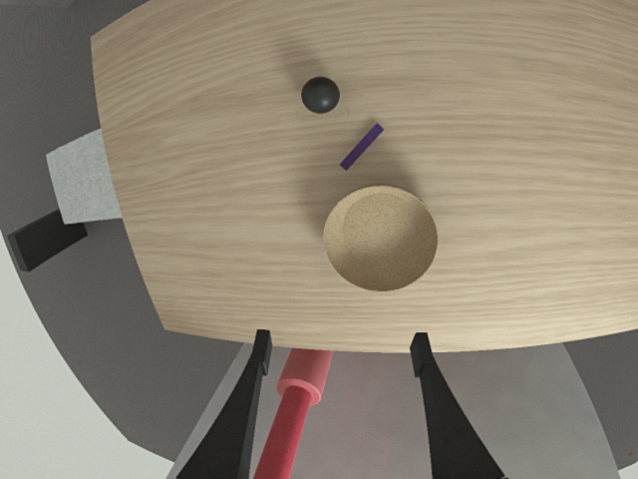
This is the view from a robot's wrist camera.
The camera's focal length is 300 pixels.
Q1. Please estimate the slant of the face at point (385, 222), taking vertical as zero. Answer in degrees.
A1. 90 degrees.

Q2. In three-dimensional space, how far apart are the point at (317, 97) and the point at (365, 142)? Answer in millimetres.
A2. 79 mm.

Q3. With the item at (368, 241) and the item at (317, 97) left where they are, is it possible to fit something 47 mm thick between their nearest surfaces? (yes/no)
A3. Yes.

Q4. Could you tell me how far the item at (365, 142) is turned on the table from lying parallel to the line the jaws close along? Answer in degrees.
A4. 52 degrees.

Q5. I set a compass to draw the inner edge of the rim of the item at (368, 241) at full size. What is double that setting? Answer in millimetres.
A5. 134 mm.

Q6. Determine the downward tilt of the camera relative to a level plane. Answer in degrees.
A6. 63 degrees.

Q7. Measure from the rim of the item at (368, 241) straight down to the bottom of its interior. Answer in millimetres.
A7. 36 mm.

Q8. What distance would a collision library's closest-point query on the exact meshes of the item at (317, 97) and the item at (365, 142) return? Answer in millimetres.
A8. 48 mm.

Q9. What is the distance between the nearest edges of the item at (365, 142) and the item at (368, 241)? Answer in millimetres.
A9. 27 mm.

